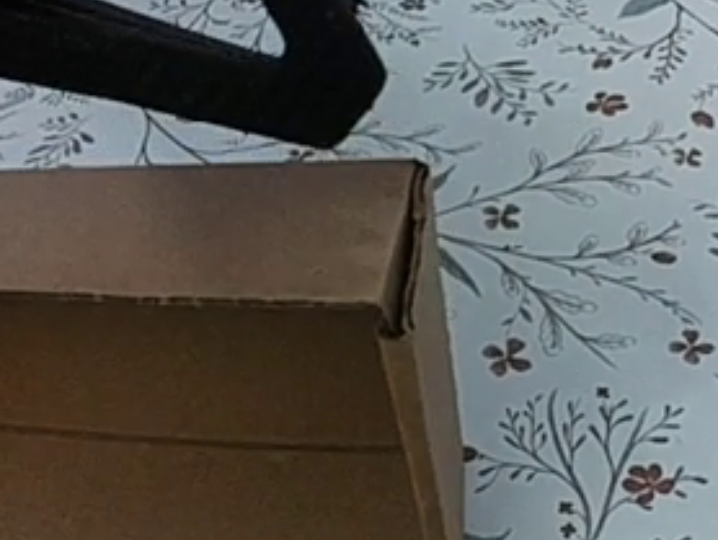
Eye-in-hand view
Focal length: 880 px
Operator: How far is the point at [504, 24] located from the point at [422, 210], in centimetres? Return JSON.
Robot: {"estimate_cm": 25.8}
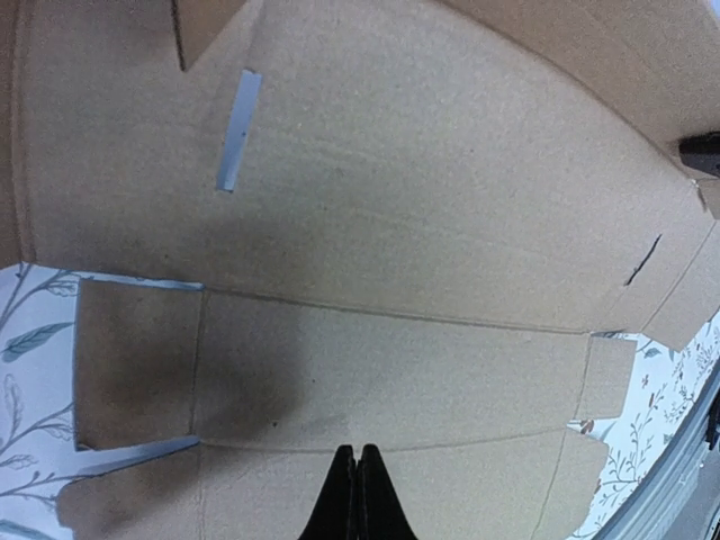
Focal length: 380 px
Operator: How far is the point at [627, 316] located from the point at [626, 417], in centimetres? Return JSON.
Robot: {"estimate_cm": 8.1}
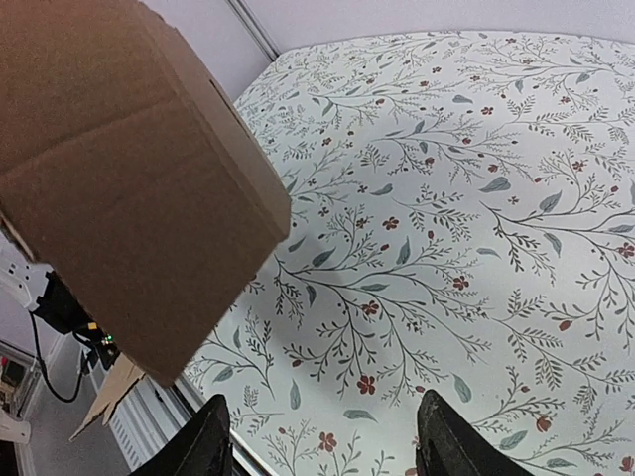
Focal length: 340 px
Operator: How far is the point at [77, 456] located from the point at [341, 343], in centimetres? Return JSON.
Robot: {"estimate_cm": 51.8}
